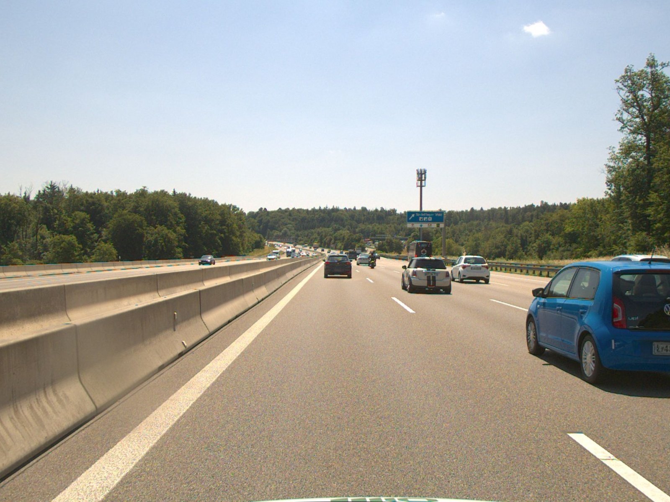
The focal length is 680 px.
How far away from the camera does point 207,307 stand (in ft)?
42.1

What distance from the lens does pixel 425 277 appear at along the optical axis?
999 inches

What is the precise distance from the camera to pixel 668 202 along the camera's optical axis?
218 ft

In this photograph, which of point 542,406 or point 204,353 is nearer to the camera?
point 542,406

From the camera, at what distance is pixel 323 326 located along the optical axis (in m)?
14.3

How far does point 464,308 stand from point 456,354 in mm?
8815

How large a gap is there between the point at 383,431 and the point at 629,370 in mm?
3107

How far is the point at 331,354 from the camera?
34.0 ft

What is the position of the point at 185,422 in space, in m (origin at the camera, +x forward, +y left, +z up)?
(6.16, 1.35, -1.48)

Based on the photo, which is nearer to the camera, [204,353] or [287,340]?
[204,353]

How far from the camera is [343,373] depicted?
28.5 ft

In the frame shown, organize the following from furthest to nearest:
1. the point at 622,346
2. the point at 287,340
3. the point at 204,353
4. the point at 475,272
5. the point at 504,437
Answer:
the point at 475,272 > the point at 287,340 > the point at 204,353 > the point at 622,346 > the point at 504,437

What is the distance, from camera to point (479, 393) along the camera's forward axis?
7.49 metres

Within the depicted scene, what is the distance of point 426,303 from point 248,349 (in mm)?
10955

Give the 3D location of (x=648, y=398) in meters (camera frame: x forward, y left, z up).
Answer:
(6.78, -3.17, -1.42)

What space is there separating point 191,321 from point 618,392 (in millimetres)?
6733

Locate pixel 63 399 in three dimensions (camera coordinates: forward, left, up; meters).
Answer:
(5.76, 2.29, -1.20)

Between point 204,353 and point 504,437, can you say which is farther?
point 204,353

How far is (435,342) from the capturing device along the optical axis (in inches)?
465

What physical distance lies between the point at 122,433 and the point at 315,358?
457cm

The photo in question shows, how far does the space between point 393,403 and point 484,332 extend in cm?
666

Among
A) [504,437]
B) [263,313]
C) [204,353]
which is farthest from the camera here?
[263,313]

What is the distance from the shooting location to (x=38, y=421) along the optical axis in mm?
5153
